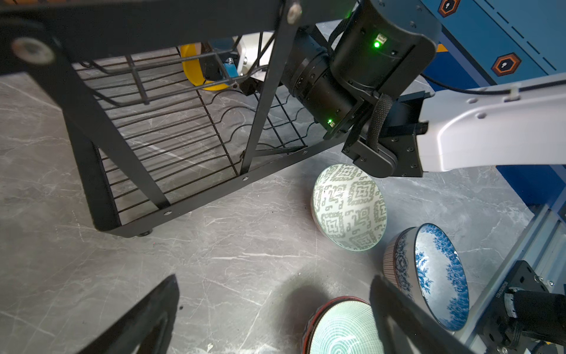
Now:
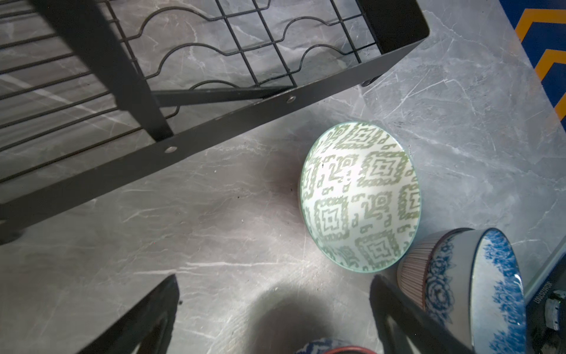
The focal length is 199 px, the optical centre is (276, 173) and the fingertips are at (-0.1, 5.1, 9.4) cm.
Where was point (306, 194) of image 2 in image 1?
[316, 209]
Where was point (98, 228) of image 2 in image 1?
[192, 229]
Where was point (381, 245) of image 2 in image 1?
[365, 238]
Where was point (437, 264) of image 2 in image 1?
[399, 246]
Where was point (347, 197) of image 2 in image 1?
[342, 212]
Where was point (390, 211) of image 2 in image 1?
[370, 219]
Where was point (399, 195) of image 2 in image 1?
[373, 208]
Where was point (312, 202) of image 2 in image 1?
[320, 214]
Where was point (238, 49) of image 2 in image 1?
[271, 125]
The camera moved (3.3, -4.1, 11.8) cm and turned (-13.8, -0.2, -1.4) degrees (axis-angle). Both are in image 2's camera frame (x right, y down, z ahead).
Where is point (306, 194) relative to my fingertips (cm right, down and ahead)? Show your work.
Match in image 1: (316, 209)
Lens distortion: small, but non-square pixels can throw off triangulation
Depth by eye ≈ 19.8 cm
Right of the camera = (x - centre x) * depth / focal length = (306 - 276) * 19.8 / 199 = 3.0 cm
Down from the camera = (y - centre y) * depth / focal length = (194 - 173) * 19.8 / 199 = 2.1 cm
Offset = (right, down, depth) - fingertips = (3.0, 2.1, 19.8) - (-0.1, 5.1, 9.4) = (3.1, -3.0, 10.4) cm
Is that point where the fingertips would close? no
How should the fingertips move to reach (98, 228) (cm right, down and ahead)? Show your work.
Match in image 1: (192, 229)
Lens distortion: small
Corrected for the turn = (192, 229) rotated by (13.8, 0.2, 1.4) degrees = (195, 178)
Shift in x = 195 - 98 = 97 px
Pixels from centre = 195 - 276 = -81 px
Depth = (focal length * move right - pixels from centre * move ahead) / shift = (199 * 3.3 - (-81) * 11.8) / 97 = (656.7 - (-955.8)) / 97 = 1612.5 / 97 = 16.6 cm
Right of the camera ≈ -14.8 cm
Down from the camera ≈ 4.3 cm
Offset = (right, down, depth) - fingertips = (-14.8, 4.3, 16.6) - (-0.1, 5.1, 9.4) = (-14.7, -0.8, 7.2) cm
Is that point where the fingertips would close? no
